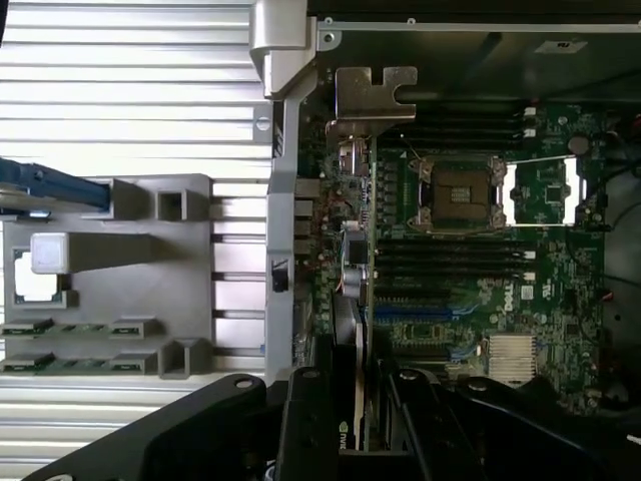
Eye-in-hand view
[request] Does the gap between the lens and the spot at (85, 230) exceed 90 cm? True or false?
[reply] false
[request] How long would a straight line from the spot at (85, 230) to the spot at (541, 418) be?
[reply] approx. 43.5 cm
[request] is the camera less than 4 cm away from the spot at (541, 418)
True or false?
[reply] false
